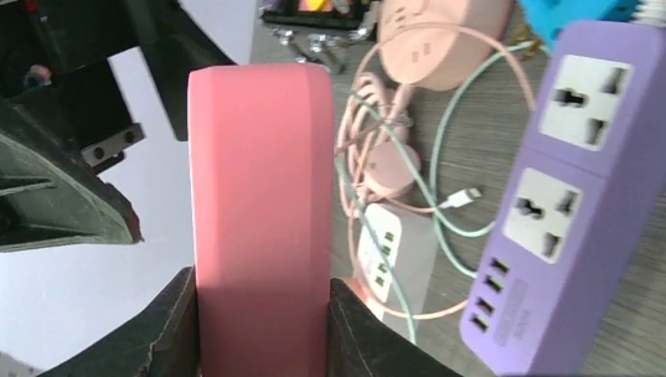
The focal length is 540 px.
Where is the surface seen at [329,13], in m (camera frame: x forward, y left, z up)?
(0.488, 0.005, 0.155)

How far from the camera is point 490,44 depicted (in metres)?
0.294

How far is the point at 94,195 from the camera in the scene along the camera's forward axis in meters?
0.168

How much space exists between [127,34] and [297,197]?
186mm

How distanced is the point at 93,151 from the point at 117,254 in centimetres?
66.3

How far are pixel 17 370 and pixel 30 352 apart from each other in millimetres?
401

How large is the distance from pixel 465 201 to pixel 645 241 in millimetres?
109

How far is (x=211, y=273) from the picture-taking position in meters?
0.112

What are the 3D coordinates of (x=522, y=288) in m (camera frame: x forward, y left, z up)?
(0.246, -0.084, -0.045)

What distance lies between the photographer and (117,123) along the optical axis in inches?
10.42

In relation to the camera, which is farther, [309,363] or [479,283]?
[479,283]

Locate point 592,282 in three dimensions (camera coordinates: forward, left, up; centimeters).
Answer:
(23.2, -10.7, -3.9)

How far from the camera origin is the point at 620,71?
21.5 centimetres

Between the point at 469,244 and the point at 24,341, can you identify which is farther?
the point at 24,341

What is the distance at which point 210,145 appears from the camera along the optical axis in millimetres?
108

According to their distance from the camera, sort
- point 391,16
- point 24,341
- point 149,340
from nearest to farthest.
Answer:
point 149,340
point 391,16
point 24,341

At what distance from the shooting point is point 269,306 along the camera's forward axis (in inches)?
4.48

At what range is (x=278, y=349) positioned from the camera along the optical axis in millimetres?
115

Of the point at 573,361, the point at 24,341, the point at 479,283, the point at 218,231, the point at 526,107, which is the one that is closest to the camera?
the point at 218,231

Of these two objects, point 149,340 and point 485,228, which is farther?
point 485,228

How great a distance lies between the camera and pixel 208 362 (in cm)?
11.4

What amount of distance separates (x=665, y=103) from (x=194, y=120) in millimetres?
181

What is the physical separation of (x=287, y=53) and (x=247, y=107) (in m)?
0.570
